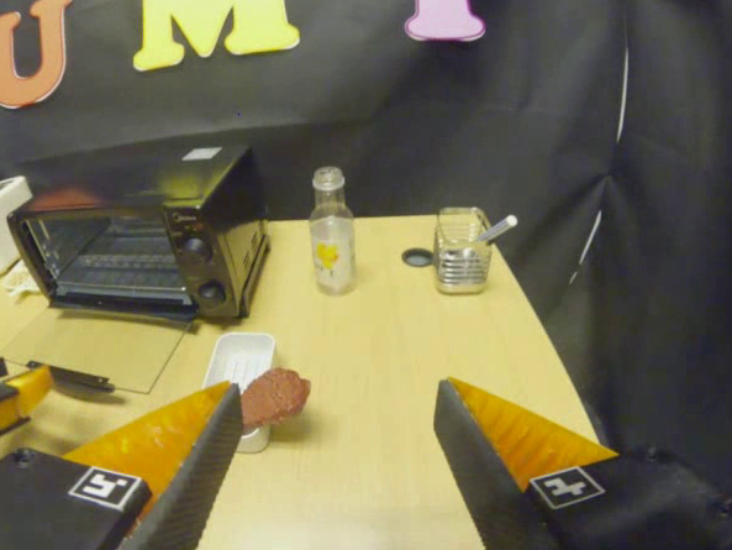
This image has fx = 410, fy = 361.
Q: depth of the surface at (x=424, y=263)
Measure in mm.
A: Approximately 600 millimeters
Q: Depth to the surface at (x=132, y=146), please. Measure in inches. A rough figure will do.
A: Approximately 27 inches
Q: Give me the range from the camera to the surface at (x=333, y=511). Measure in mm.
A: Approximately 279 millimeters
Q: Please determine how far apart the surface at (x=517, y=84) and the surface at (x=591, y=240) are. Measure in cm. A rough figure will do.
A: Approximately 48 centimeters
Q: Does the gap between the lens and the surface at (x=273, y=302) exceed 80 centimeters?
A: No
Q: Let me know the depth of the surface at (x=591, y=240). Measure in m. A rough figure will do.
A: Approximately 0.88 meters
